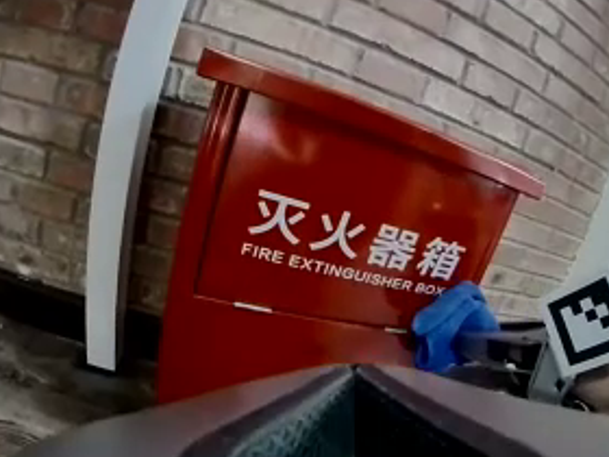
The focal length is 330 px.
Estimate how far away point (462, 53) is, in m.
0.52
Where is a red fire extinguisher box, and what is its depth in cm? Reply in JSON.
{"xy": [333, 216], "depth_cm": 29.6}
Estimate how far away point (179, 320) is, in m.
0.29
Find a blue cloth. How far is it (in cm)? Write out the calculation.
Position in the image: (457, 310)
Edges: (416, 354), (483, 301)
Size in the image = √((483 - 416)² + (354 - 301)²) = 85 px
Actual size ≈ 9.5 cm
Distance = focal length × actual size / size in the image = 330 × 9.5 / 85 = 36.9 cm
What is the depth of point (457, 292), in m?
0.35
